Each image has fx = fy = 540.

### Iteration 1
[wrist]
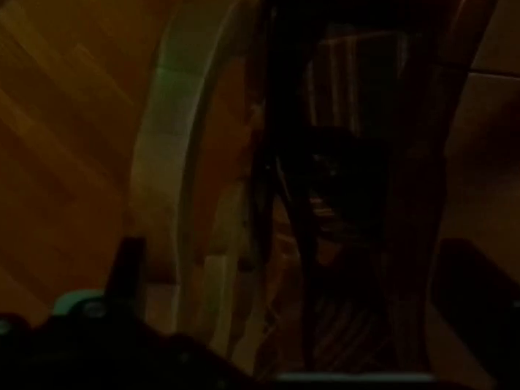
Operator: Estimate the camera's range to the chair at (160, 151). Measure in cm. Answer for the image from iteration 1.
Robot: Somewhere near 20.0 cm.

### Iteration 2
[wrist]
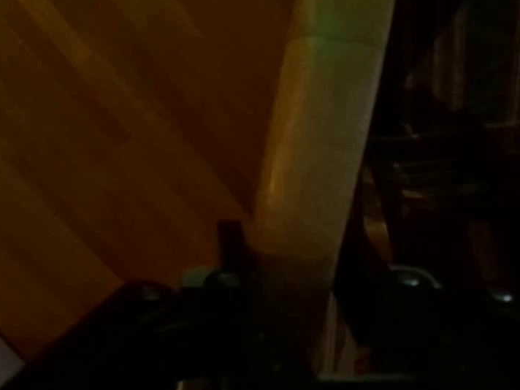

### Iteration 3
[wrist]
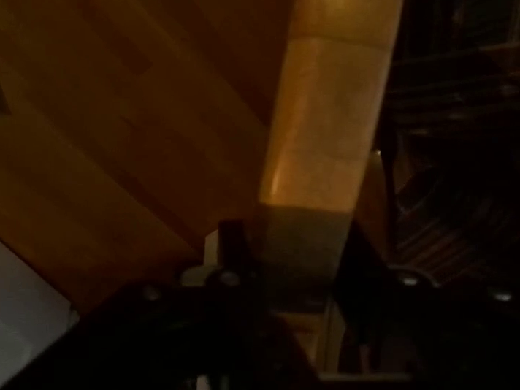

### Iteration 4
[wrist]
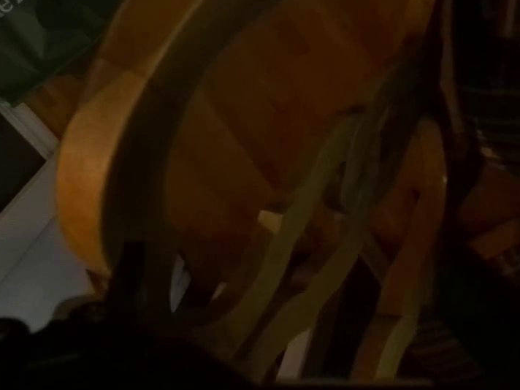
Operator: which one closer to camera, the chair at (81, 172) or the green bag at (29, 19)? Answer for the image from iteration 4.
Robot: The chair sits closer.
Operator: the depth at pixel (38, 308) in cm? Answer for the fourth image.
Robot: It's 126.0 cm away.
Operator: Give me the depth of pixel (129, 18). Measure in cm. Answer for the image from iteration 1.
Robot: It's about 101.7 cm away.
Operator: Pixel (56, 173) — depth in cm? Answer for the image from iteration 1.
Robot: It's 115.2 cm away.
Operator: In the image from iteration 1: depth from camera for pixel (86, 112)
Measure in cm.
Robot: It's 109.4 cm away.
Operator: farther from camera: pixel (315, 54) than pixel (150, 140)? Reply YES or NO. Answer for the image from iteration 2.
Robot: NO
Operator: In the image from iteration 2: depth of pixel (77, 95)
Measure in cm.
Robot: Depth: 105.8 cm.
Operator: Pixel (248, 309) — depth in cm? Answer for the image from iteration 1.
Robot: 44.8 cm, roughly.
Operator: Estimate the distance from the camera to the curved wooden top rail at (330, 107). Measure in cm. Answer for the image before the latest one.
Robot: Maybe 13.4 cm.
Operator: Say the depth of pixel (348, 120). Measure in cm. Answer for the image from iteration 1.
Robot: About 68.2 cm.
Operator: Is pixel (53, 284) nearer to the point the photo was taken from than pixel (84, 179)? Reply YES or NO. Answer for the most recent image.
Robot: NO
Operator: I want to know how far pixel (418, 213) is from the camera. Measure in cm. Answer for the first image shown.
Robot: The depth is 41.5 cm.
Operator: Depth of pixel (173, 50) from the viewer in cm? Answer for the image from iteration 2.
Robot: Close to 101.6 cm.
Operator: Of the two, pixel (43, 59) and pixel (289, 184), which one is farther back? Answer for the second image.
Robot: The farther one is pixel (43, 59).
